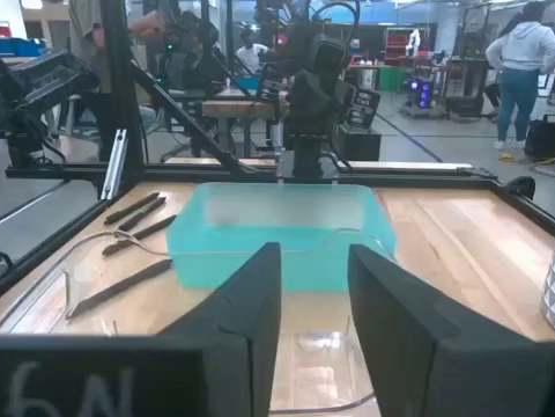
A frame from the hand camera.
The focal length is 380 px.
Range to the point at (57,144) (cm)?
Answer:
Close to 82.1 centimeters.
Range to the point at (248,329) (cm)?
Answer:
Close to 6.2 centimeters.
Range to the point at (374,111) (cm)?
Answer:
Close to 58.4 centimeters.
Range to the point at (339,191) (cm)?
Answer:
Close to 56.7 centimeters.
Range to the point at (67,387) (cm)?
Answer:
Close to 3.8 centimeters.
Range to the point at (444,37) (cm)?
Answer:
Close to 432.6 centimeters.
